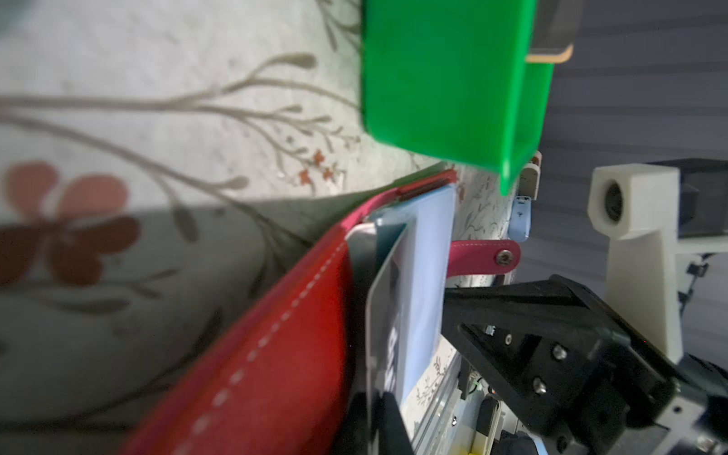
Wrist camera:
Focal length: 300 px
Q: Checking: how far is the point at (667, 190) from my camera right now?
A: 5.0 in
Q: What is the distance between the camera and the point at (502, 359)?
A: 6.8 in
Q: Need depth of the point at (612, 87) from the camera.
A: 19.8 in
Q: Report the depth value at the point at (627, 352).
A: 5.5 in
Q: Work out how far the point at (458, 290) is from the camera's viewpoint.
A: 7.1 in
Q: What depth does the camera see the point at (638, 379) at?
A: 5.3 in
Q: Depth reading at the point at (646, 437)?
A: 4.9 in
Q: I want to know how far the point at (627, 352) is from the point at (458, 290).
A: 3.2 in
